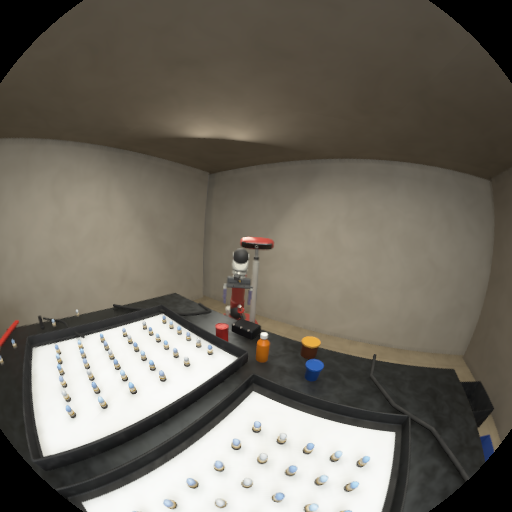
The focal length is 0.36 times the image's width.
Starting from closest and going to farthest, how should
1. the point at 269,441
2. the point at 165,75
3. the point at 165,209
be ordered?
1. the point at 269,441
2. the point at 165,75
3. the point at 165,209

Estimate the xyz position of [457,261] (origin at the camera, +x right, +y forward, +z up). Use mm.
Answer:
(2270, 1203, -62)

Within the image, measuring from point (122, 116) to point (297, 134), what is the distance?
1633mm

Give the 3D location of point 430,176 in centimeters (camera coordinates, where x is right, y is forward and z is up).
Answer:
(197.6, 130.1, 90.0)

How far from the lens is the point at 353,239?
6.296 ft

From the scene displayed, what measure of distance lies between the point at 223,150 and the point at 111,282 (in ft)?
7.032

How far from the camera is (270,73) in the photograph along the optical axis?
2.372 ft

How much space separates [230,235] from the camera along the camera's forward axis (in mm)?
2872

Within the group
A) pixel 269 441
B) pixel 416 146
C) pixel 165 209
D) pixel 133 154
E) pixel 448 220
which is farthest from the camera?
pixel 165 209

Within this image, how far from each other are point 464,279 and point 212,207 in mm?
3830

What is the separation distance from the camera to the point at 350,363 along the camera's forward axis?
0.639m

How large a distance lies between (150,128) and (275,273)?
7.530ft

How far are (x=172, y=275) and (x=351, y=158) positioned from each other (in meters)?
2.932

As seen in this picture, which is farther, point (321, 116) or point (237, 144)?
point (237, 144)

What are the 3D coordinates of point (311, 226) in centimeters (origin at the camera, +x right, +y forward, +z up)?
(67.7, 218.2, 36.0)

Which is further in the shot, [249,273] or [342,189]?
[249,273]

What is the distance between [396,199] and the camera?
5.218 ft

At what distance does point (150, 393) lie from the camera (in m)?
0.408

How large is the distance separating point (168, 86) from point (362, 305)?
276.2cm

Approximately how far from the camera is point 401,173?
4.944ft

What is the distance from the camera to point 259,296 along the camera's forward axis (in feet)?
8.759

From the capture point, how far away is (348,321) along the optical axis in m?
1.996
